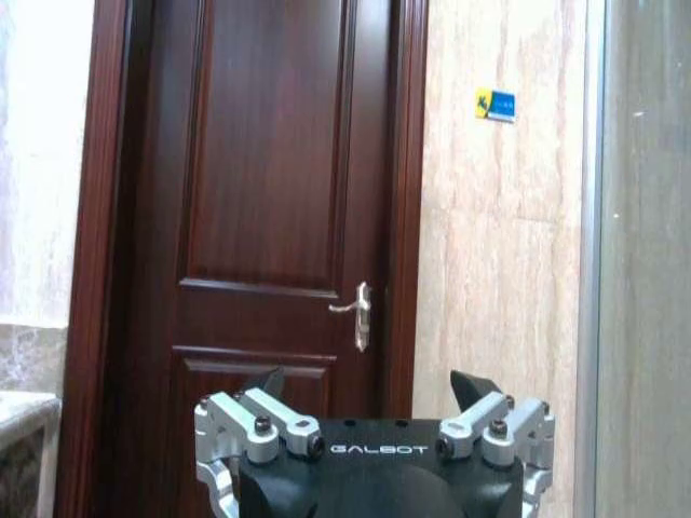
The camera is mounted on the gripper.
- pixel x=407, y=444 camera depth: 12.8cm
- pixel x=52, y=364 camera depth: 76.2cm
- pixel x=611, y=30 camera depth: 103.4cm
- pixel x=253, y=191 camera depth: 96.4cm
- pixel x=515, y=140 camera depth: 100.4cm
